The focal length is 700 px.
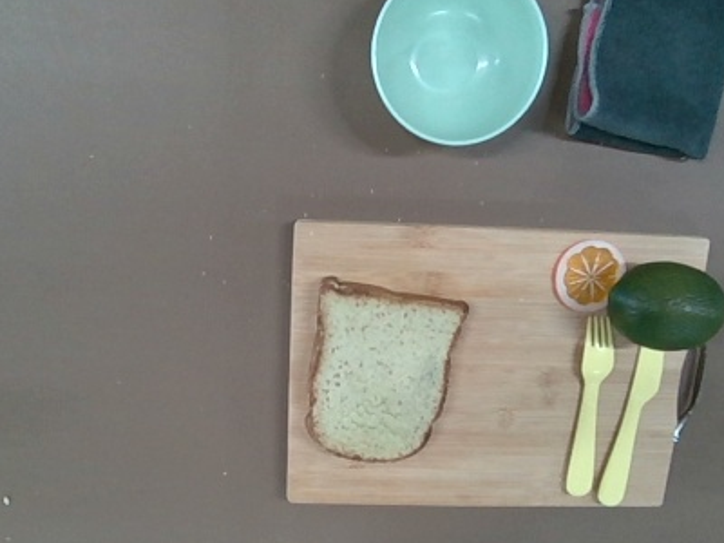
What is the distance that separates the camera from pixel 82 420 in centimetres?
56.5

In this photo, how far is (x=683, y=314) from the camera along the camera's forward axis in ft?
1.671

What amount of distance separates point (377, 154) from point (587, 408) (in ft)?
0.884

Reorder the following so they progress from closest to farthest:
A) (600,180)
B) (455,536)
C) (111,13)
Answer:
(111,13)
(600,180)
(455,536)

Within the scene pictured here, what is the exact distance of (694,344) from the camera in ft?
1.714

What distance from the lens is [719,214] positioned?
57.3 centimetres

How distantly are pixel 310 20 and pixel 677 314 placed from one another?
341 mm

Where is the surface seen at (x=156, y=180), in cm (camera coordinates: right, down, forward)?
(-15.7, -6.9, 53.5)

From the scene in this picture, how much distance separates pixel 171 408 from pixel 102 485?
0.094 meters

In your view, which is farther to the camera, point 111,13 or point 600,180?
point 600,180

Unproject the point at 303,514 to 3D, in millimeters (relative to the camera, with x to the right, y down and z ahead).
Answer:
(-51, 212, 595)

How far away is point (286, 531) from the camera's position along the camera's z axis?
1.958 feet

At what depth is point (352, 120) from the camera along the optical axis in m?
0.538

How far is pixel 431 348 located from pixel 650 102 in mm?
244

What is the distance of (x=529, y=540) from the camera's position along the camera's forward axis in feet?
2.017

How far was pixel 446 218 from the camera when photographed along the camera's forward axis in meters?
0.557

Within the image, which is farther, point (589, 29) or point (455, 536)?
point (455, 536)

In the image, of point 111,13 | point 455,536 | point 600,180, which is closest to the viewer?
point 111,13

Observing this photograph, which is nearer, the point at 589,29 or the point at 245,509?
the point at 589,29

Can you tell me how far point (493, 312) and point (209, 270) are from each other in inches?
8.95

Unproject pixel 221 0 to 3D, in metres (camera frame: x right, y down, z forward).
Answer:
(-0.102, -0.195, 0.515)

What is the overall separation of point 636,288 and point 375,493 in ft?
0.873

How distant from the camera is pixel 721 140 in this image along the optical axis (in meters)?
0.562
